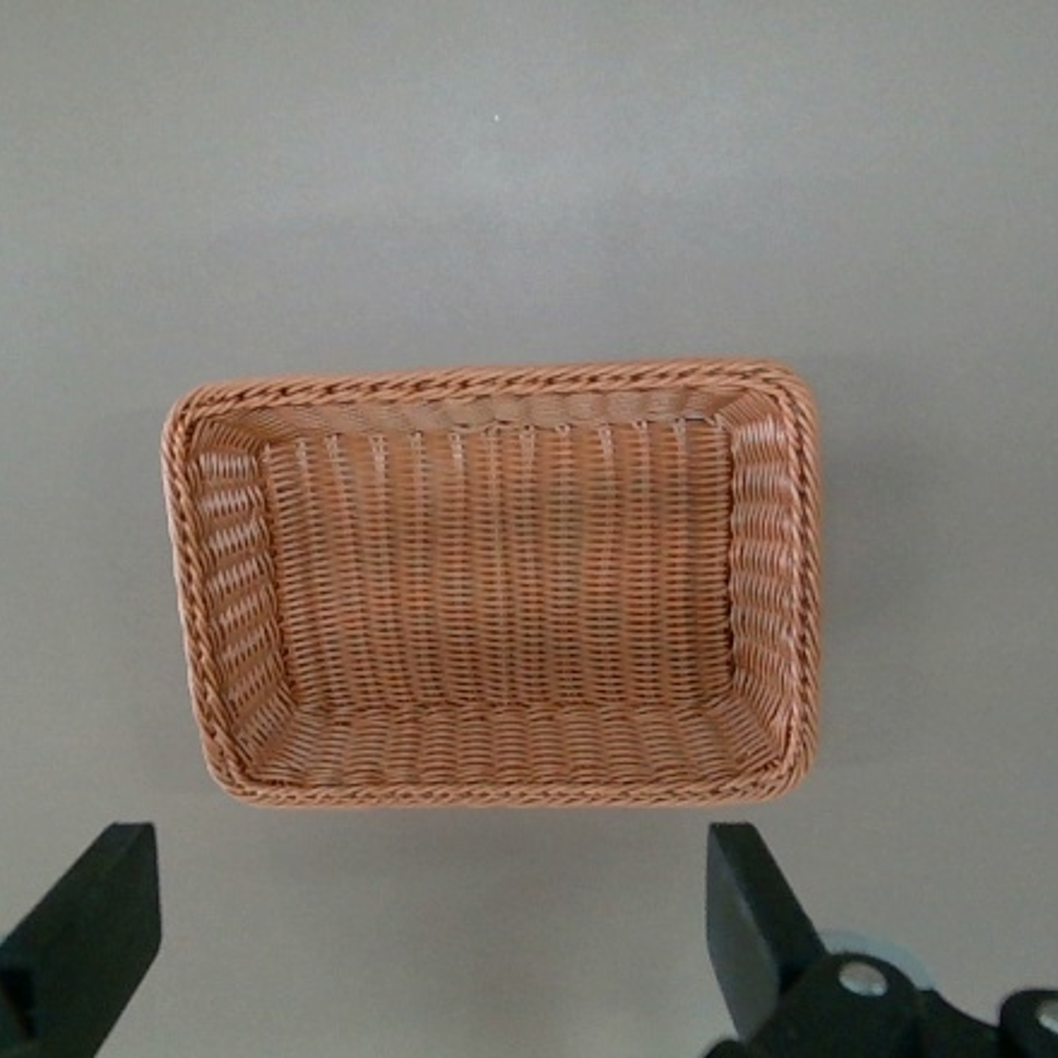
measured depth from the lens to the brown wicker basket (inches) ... 21.7
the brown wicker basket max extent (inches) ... 13.4
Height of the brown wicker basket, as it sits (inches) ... 2.2
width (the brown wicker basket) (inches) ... 9.5
